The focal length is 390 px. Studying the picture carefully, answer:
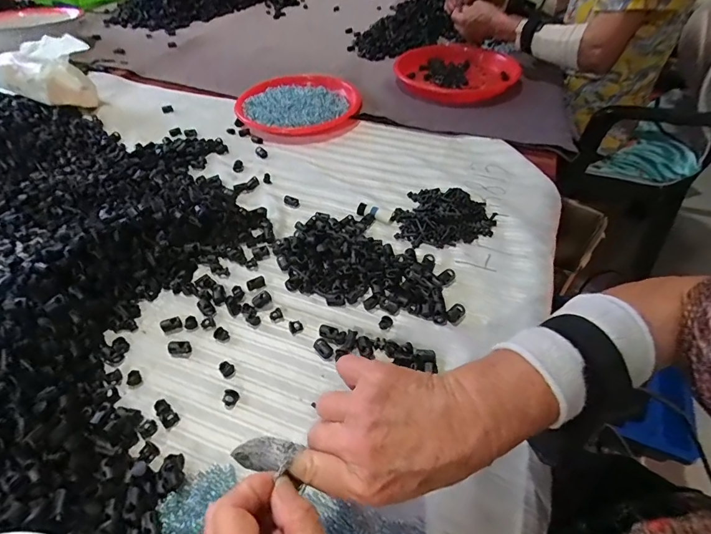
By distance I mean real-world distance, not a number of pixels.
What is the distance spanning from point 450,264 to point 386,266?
76 mm

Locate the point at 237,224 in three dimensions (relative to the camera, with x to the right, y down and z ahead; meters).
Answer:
(-0.148, -0.053, 0.492)

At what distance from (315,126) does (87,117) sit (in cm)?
41.9

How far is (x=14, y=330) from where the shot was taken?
1.175 ft

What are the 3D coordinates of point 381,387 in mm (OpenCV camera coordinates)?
(16, 74, 241)

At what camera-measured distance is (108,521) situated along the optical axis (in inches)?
11.11

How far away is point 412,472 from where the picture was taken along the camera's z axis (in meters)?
0.22

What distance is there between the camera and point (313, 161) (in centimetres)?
62.1

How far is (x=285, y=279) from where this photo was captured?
45.0cm

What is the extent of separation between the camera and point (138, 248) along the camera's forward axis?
45.2cm

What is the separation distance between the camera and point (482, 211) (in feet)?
1.64

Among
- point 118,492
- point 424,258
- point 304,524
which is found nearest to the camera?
point 304,524

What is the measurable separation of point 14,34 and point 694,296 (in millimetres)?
1315

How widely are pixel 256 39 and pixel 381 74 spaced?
16.65 inches

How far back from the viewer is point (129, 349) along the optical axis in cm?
39.6

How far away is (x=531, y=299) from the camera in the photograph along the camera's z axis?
1.347 ft

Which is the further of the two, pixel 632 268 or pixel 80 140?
pixel 632 268

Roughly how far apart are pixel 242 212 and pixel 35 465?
32.9 cm

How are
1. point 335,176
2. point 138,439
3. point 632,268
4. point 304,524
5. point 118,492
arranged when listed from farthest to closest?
point 632,268, point 335,176, point 138,439, point 118,492, point 304,524

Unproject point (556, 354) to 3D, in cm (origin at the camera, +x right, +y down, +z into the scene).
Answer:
(12.7, 5.6, 24.9)

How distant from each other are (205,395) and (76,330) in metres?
0.15

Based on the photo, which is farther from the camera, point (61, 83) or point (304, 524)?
point (61, 83)
